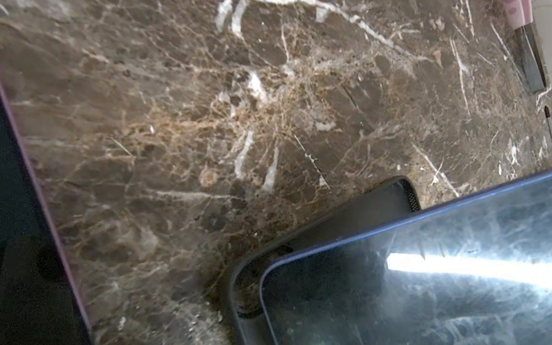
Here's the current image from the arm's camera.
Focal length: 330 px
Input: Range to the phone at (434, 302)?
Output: 124 millimetres
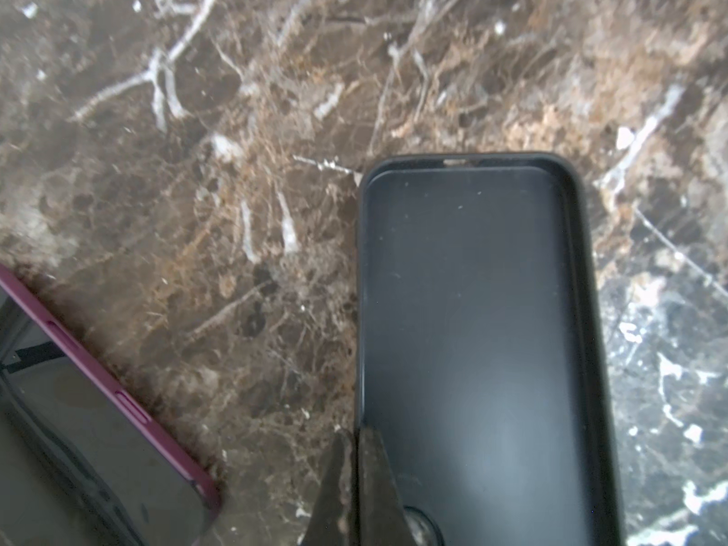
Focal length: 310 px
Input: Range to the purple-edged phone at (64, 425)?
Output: 119 millimetres
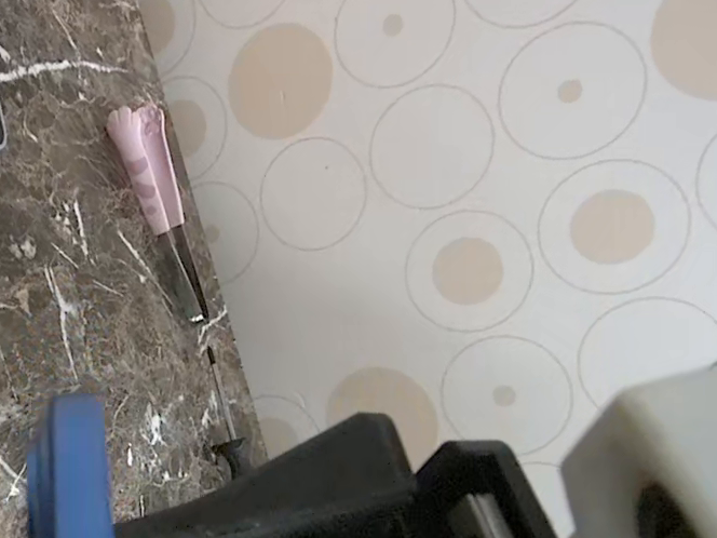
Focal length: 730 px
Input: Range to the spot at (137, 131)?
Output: 556 millimetres
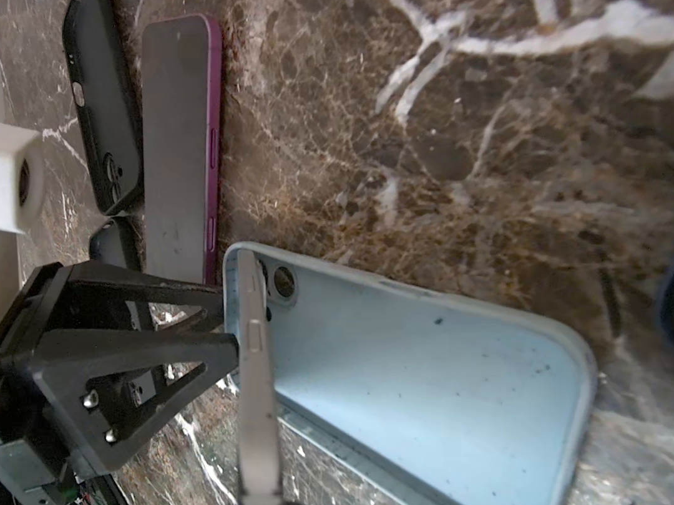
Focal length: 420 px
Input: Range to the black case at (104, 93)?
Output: 285 millimetres
